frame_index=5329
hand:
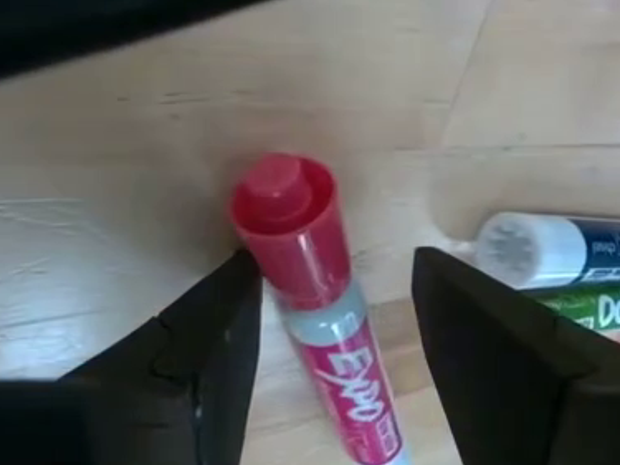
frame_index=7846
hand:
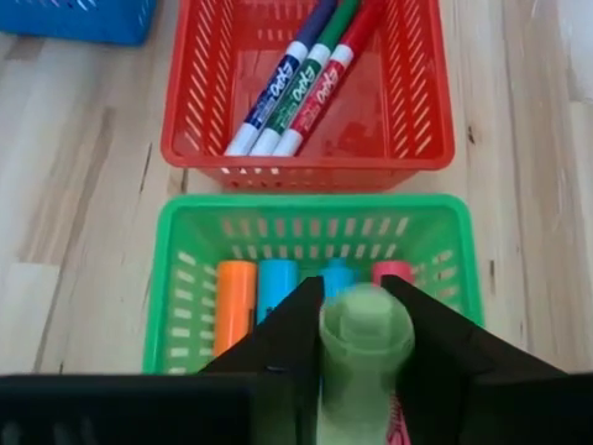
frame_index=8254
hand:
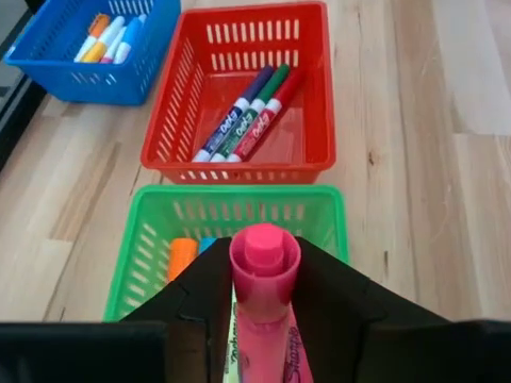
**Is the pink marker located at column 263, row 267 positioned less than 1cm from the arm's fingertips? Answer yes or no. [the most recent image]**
no

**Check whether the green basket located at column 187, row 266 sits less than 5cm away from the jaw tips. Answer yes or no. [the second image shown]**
no

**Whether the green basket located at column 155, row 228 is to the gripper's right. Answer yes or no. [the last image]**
no

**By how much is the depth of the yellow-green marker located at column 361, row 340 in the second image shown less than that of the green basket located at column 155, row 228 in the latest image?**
13.1cm

